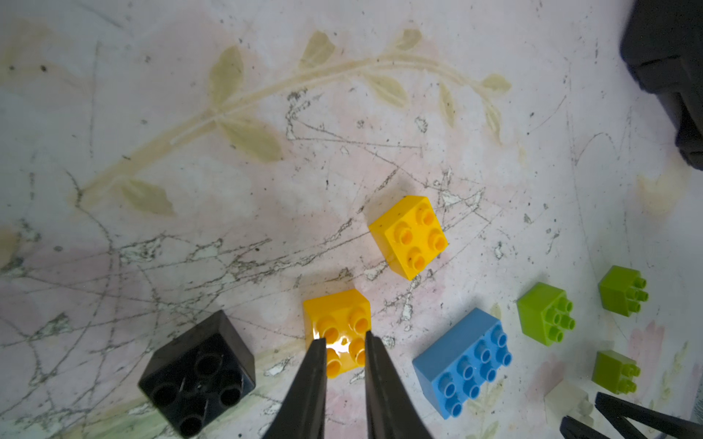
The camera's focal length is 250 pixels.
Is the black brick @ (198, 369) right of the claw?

no

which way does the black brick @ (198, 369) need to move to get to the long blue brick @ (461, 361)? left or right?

right

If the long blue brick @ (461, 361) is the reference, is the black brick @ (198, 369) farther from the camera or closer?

closer

